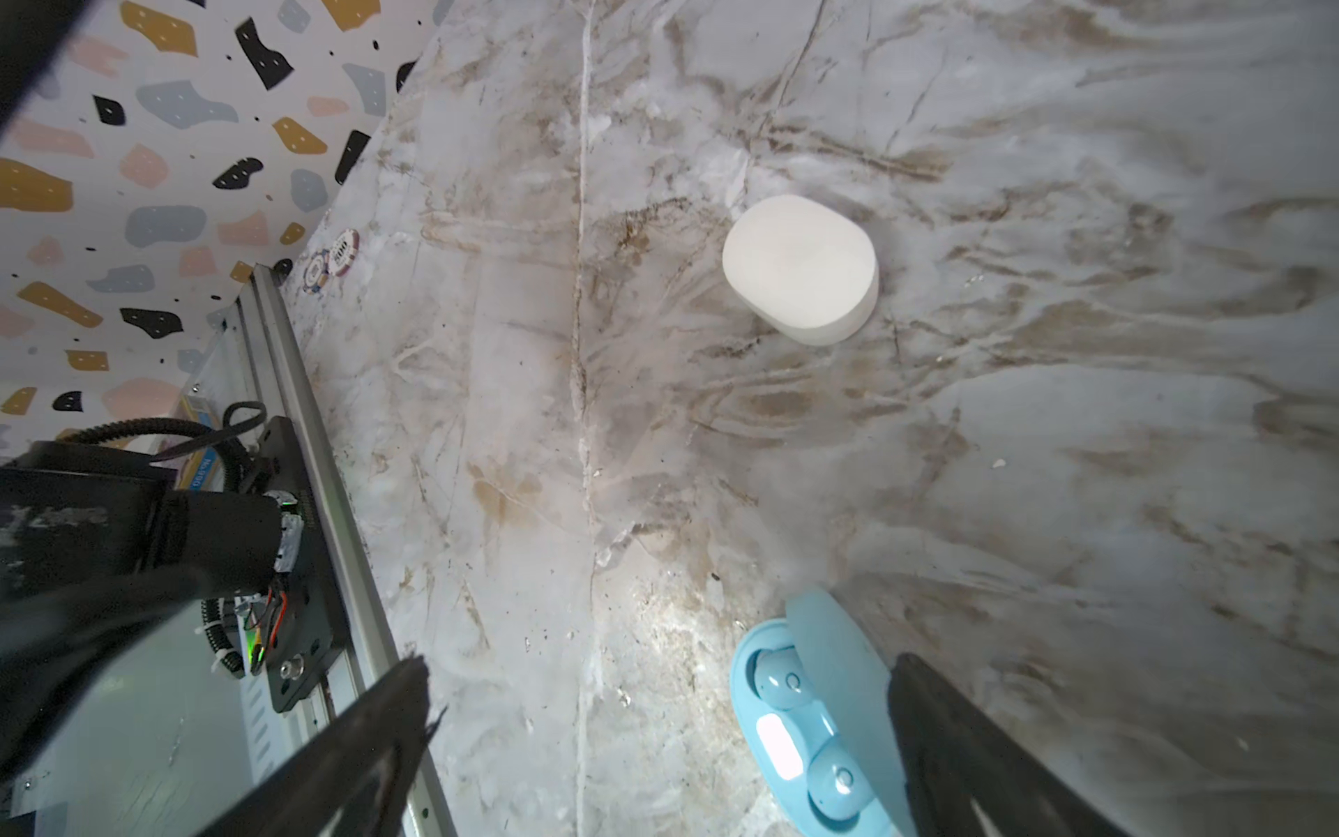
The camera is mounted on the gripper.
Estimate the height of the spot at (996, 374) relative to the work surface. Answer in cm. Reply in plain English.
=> The spot at (996, 374) is 0.0cm above the work surface.
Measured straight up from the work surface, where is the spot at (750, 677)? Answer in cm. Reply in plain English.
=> The spot at (750, 677) is 1.8cm above the work surface.
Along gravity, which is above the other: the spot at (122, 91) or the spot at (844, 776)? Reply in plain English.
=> Of the spot at (122, 91) and the spot at (844, 776), the spot at (122, 91) is higher.
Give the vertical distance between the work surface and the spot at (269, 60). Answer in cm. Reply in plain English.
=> The spot at (269, 60) is 6.4cm above the work surface.
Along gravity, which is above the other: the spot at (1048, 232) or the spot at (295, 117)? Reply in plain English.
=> Of the spot at (1048, 232) and the spot at (295, 117), the spot at (295, 117) is higher.
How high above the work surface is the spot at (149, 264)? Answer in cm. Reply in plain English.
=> The spot at (149, 264) is 6.8cm above the work surface.
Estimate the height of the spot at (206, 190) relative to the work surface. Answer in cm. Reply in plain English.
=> The spot at (206, 190) is 5.8cm above the work surface.
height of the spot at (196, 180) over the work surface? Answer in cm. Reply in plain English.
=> Relative to the work surface, the height of the spot at (196, 180) is 6.7cm.
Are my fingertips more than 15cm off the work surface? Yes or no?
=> no
